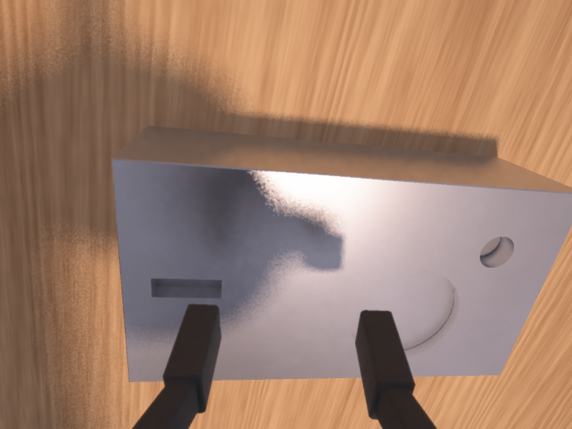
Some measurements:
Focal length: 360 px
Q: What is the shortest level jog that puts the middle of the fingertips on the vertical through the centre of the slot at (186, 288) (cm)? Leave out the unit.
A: 4
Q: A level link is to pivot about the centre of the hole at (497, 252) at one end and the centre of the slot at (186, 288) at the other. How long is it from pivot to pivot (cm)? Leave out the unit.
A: 13
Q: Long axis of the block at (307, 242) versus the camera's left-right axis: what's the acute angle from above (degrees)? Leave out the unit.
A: 7
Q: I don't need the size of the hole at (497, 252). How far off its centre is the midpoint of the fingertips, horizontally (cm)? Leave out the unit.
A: 9
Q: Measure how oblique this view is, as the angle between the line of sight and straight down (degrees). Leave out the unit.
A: 25
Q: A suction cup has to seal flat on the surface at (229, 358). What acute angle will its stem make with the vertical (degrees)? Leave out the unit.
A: 0
